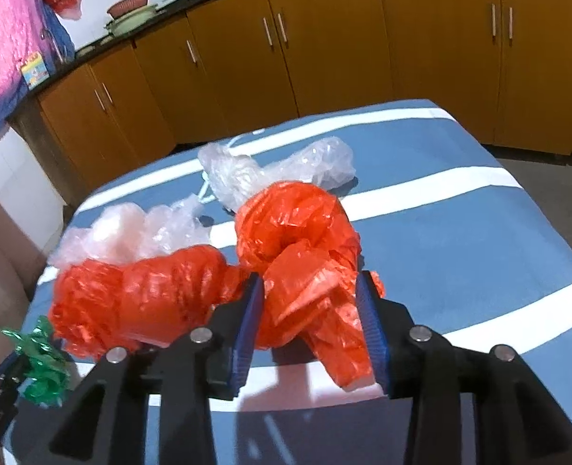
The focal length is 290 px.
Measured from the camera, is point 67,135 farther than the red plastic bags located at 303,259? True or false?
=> true
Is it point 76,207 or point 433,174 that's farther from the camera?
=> point 76,207
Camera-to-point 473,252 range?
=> around 6.6 in
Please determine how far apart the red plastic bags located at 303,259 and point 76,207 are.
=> around 68.0 in
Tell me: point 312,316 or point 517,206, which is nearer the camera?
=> point 312,316
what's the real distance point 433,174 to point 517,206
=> around 3.1 in
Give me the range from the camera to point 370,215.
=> around 8.6 in
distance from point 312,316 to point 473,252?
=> around 5.0 in
